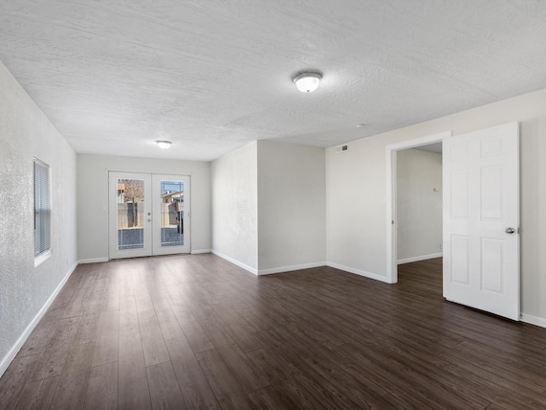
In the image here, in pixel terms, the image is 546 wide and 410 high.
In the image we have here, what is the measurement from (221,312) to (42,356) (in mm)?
1678

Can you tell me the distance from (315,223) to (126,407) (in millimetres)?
4462

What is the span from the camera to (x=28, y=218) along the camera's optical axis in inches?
116

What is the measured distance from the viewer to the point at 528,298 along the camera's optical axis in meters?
2.98

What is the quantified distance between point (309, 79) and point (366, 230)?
3.24m

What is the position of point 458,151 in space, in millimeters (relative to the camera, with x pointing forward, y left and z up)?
(3545, -2423, 692)

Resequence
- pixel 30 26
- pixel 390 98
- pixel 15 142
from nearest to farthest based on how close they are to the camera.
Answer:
1. pixel 30 26
2. pixel 15 142
3. pixel 390 98

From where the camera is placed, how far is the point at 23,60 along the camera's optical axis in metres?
2.33

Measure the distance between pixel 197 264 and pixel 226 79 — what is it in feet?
14.8

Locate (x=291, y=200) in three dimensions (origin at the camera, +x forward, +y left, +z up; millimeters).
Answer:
(5520, -370, 86)

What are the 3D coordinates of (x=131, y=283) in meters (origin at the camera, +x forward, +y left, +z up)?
(4.81, 2.43, -1.34)

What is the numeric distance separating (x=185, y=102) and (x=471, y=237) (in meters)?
3.88

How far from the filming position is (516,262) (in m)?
3.00

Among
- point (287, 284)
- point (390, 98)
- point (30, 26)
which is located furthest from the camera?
point (287, 284)

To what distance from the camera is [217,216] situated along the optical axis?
24.1 ft

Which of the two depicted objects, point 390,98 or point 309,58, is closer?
point 309,58

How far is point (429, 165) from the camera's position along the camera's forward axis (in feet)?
21.6

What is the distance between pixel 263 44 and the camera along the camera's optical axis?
2.08 m

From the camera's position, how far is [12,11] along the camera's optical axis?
172 centimetres

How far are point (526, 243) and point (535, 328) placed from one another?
0.88m

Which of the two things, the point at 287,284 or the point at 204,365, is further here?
the point at 287,284

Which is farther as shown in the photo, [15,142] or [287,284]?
[287,284]

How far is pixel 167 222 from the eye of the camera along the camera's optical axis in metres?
7.41
